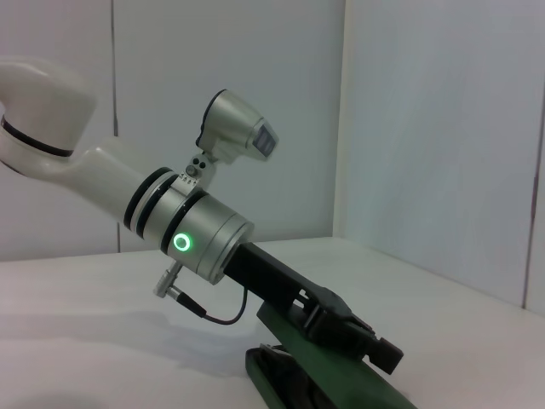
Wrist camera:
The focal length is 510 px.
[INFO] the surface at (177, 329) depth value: 20.7 inches
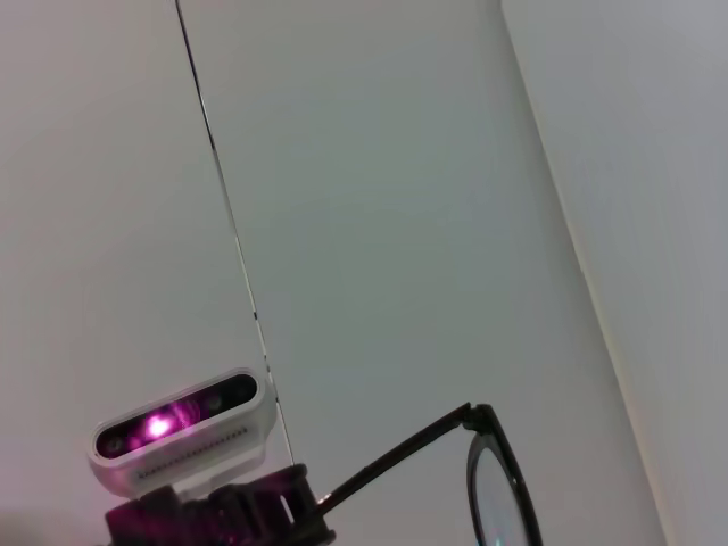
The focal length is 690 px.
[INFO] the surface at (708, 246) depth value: 24.0 inches
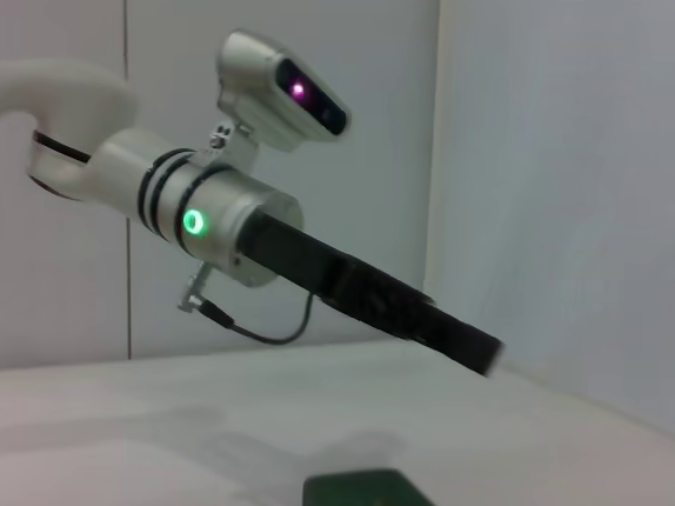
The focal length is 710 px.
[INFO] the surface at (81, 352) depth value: 30.2 inches
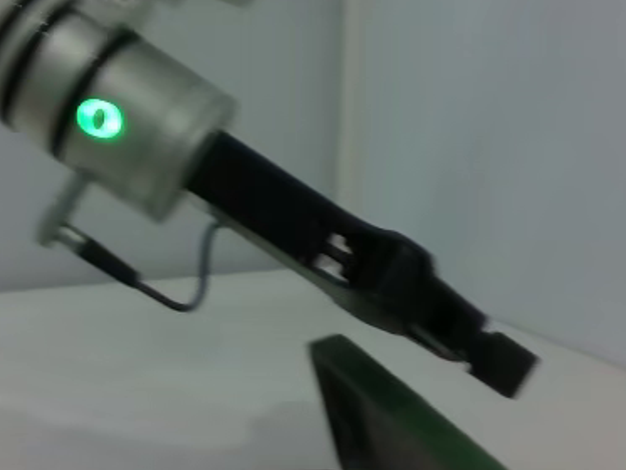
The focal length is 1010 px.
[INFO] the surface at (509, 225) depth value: 30.2 inches
